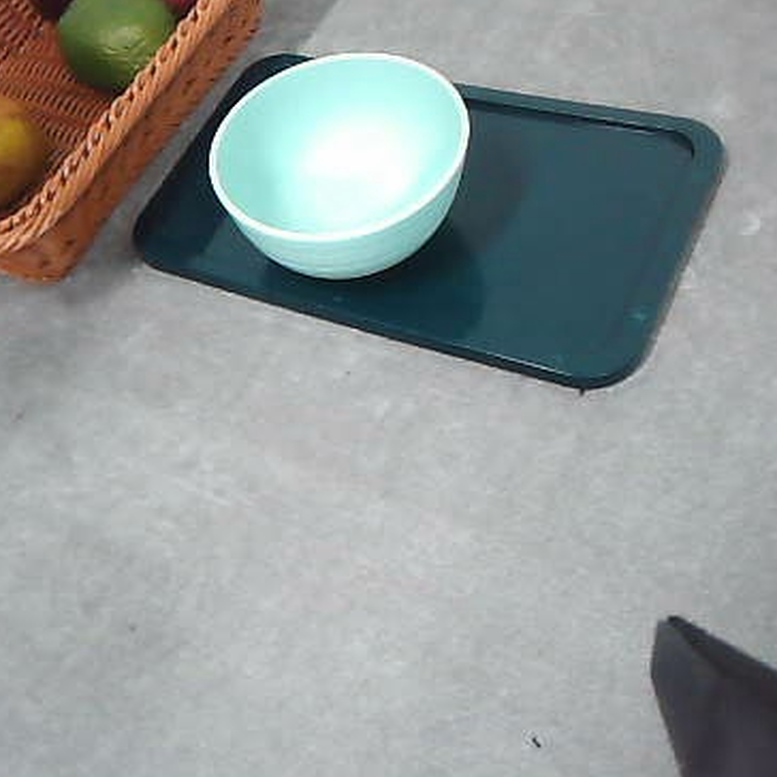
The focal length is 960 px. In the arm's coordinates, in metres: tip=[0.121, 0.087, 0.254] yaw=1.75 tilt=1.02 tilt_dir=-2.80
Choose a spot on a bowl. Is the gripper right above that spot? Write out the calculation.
Bowl: pixel (338, 159)
Going straight down, the gripper lands: below the image
Error right in the image ≈ -0.033 m
Error up in the image ≈ 0.349 m
Image right, in the arm's axes = (cos(yaw), sin(yaw)) = (cos(1.75), sin(1.75)) = (-0.178, 0.984)
Image up, in the arm's axes = (-sin(yaw), cos(yaw)) = (-0.984, -0.178)
Move = error right × image right + error up × image up = -0.033 × (-0.178, 0.984) + 0.349 × (-0.984, -0.178) = (-0.338, -0.095) m
New position = tip + move = (0.121, 0.087) + (-0.338, -0.095) = (-0.217, -0.008) m
Distance to move = √((-0.338)² + (-0.095)²) = 0.351 m
Lined up (within 0.02 m)? 0.351 ≥ 0.02, so no
